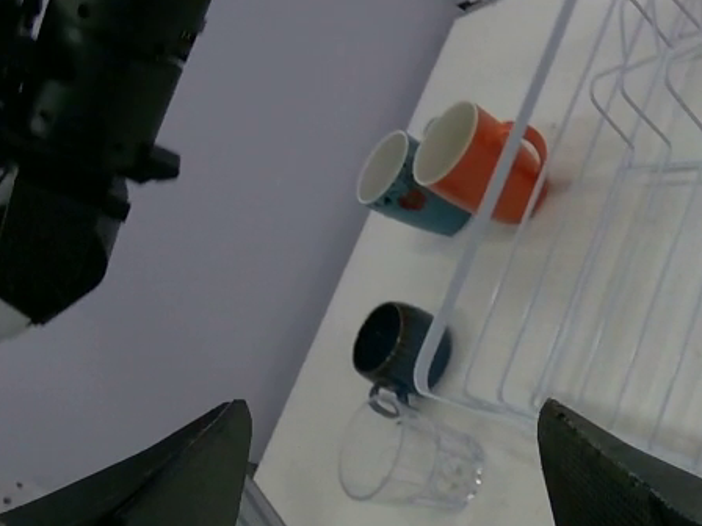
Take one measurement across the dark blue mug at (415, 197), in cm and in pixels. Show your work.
True span ~ 11.7 cm
Opposite edges: (371, 154), (451, 233)
Span in pixels = sqrt((451 - 371)**2 + (233 - 154)**2) = 112 px
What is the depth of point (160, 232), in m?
0.761
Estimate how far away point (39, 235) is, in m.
0.271
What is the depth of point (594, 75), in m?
0.559
